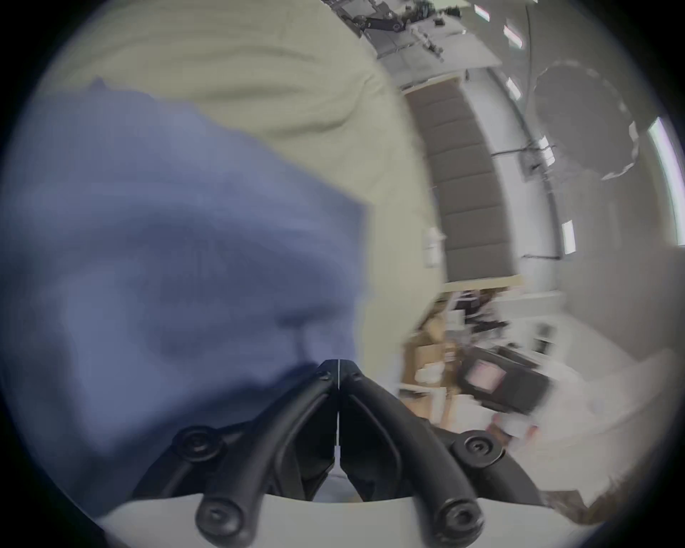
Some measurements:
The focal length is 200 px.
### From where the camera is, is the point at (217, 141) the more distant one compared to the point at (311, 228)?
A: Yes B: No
B

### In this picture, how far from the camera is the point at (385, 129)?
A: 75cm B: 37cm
B

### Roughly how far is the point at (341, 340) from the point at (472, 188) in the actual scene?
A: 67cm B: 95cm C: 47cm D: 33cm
B

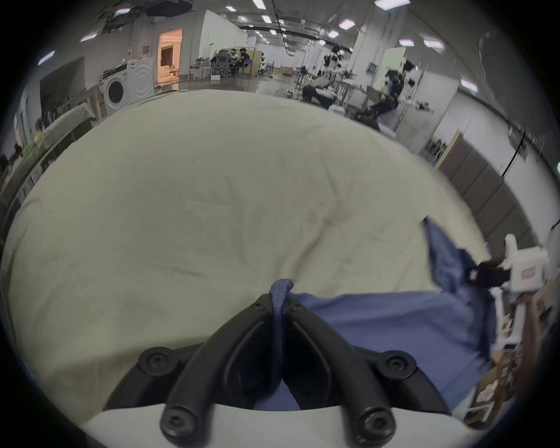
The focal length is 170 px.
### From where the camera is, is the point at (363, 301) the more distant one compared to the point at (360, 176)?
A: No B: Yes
A

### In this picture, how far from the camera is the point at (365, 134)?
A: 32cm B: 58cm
B

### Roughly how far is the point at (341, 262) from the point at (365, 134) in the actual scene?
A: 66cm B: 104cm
A

